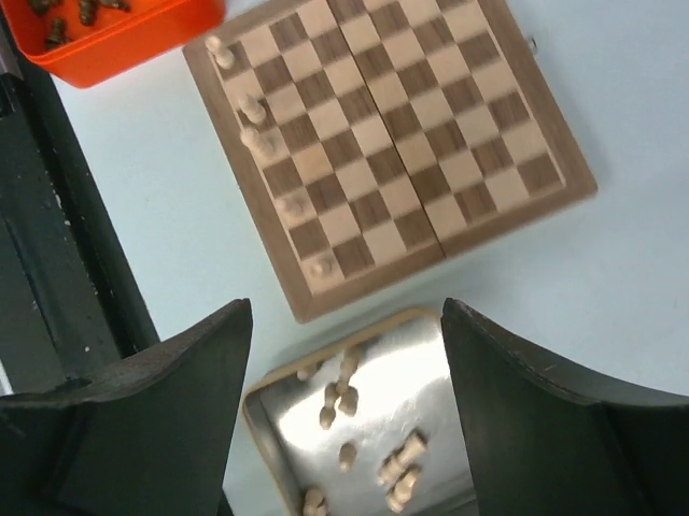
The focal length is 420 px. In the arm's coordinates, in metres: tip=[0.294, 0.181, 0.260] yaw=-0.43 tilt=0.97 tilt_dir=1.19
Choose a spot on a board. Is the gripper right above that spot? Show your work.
Board: at (420, 137)
Where the gripper would land: (368, 299)
Offset right in the image: about 0.048 m
Offset up in the image: about 0.143 m
Image right, in the arm's axes = (cos(yaw), sin(yaw)) = (cos(-0.43), sin(-0.43)) = (0.909, -0.417)
Image up, in the arm's axes = (-sin(yaw), cos(yaw)) = (0.417, 0.909)
Move = offset right * image right + offset up * image up = 0.048 * (0.909, -0.417) + 0.143 * (0.417, 0.909) = (0.103, 0.110) m
Goal = tip + move = (0.294, 0.181) + (0.103, 0.110) = (0.397, 0.291) m
Length of the move = sqrt(0.103^2 + 0.110^2) = 0.151 m
Lined up (within 0.02 m)? 0.151 >= 0.02, so no
